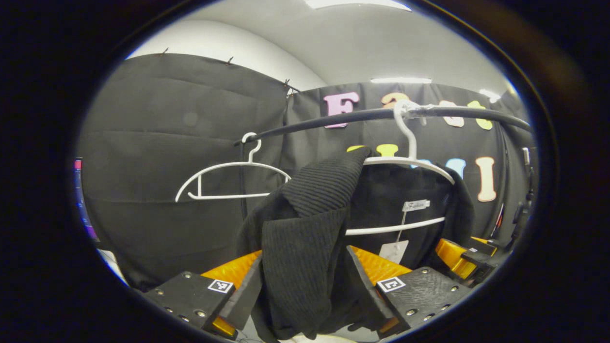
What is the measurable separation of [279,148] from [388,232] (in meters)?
1.119

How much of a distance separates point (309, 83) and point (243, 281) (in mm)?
2913

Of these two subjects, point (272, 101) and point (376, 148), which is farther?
point (272, 101)

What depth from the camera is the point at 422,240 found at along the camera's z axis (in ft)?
0.594

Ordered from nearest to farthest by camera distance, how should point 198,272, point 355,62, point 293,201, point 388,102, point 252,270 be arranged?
1. point 252,270
2. point 293,201
3. point 198,272
4. point 388,102
5. point 355,62

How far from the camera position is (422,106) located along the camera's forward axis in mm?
152

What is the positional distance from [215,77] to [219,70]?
106 mm

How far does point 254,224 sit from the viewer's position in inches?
5.41

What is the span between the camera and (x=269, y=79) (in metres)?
1.213

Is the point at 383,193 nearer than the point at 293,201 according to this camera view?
No

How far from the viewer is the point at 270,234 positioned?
10.9cm

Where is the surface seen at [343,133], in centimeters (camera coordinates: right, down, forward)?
(27.2, -30.5, 105.6)

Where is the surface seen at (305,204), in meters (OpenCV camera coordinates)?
(0.000, 0.028, 0.113)

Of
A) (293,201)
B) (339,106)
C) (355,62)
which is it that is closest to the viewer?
(293,201)

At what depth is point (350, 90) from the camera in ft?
3.554

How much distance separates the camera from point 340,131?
1068 millimetres

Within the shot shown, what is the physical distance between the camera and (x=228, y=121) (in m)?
0.884

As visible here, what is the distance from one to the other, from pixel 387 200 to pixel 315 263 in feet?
0.452

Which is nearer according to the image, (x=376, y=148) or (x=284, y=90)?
(x=376, y=148)

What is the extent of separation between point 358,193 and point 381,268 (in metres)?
0.110

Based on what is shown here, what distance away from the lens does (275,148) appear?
3.858ft

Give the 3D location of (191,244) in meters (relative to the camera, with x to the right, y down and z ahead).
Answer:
(-0.657, 0.475, 0.618)

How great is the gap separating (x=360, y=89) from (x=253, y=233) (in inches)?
52.21
